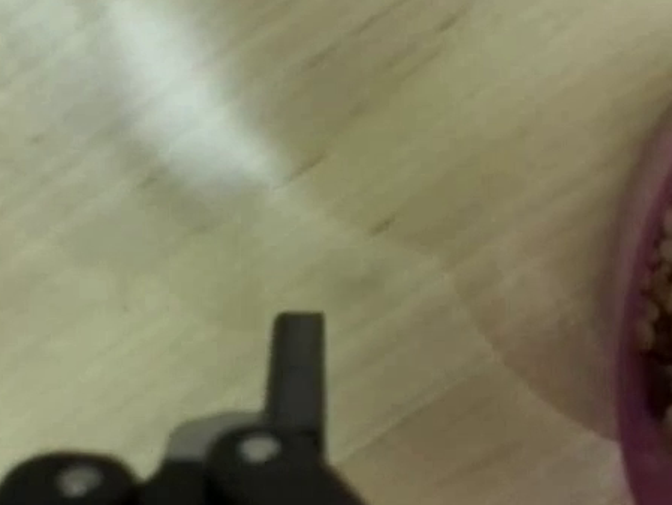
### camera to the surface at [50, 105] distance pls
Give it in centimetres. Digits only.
17.4

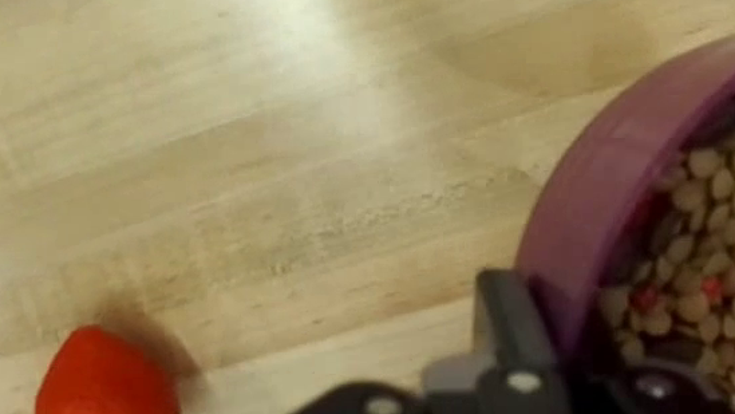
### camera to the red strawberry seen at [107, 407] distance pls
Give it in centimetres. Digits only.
29.0

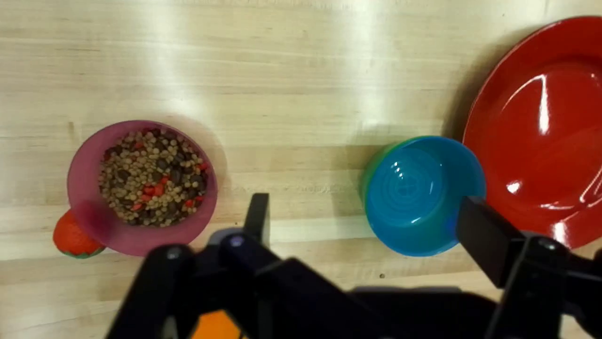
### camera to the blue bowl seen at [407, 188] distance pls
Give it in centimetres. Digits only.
36.4

